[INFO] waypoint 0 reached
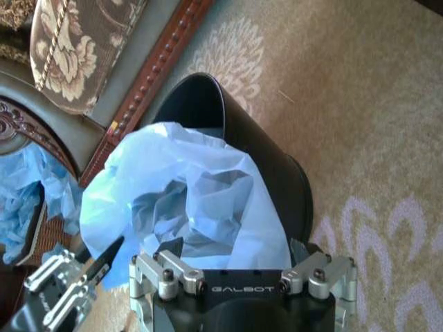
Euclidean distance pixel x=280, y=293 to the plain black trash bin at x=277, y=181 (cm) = 24.3
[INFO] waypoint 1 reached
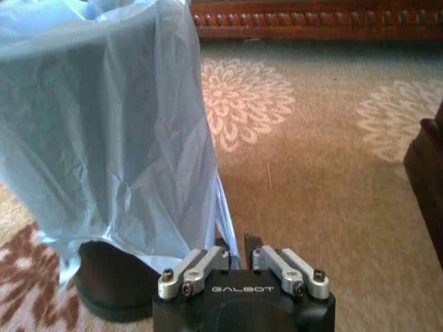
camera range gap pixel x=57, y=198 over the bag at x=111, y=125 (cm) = 2.8
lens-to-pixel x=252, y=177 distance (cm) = 44.9
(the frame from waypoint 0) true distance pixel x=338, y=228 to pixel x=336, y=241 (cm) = 1.8
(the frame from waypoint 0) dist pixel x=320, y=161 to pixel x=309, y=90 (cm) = 13.8
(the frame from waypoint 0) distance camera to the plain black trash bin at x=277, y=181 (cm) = 35.8
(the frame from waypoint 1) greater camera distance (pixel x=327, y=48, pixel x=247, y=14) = pixel x=327, y=48
